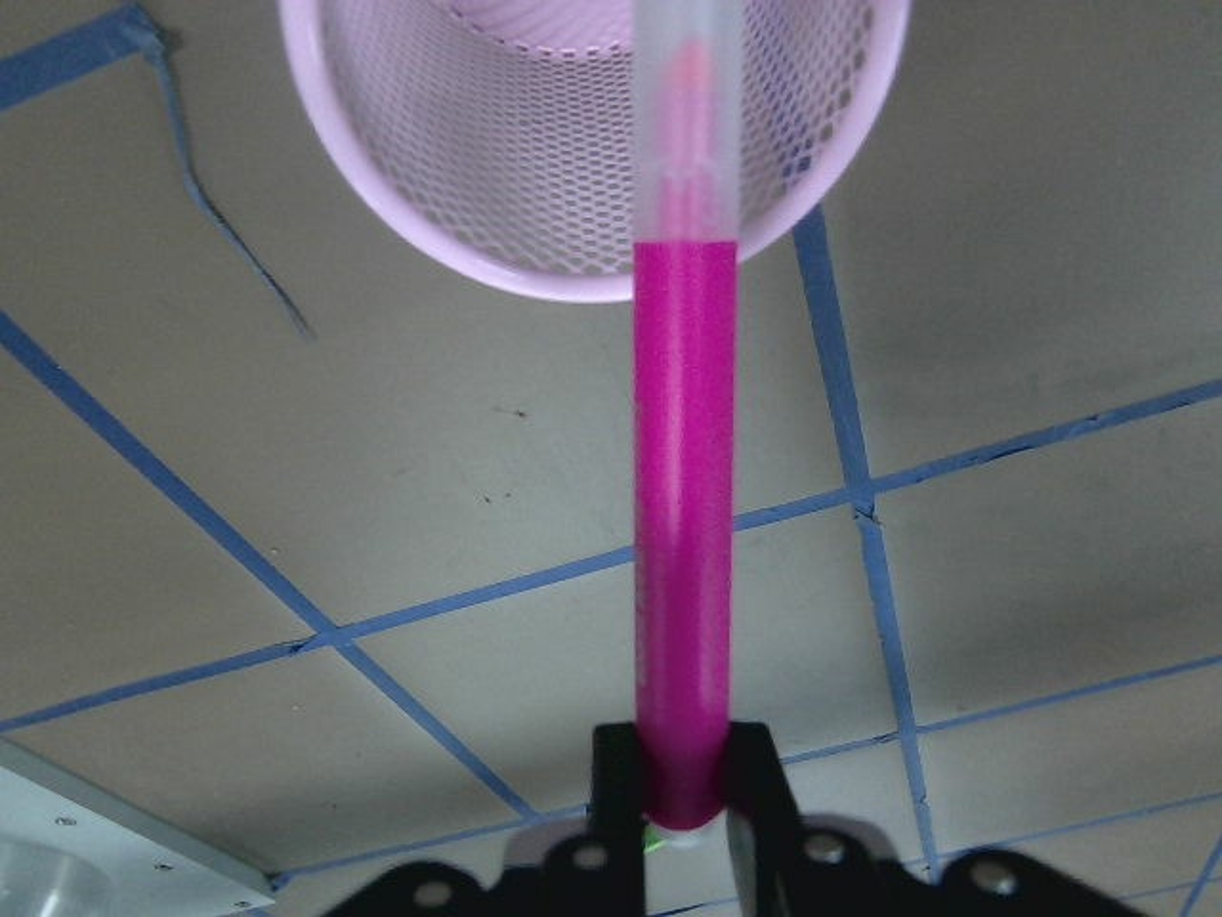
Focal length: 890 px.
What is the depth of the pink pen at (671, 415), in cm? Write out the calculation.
Actual size: about 1.4 cm
Endpoints: (634, 415), (733, 416)
Apparent size = sqrt((733 - 634)^2 + (416 - 415)^2) = 99 px
Depth = focal length * actual size / apparent size = 890 * 1.4 / 99 = 12.6 cm
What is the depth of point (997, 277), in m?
0.288
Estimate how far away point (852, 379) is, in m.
0.314
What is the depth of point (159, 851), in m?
0.523
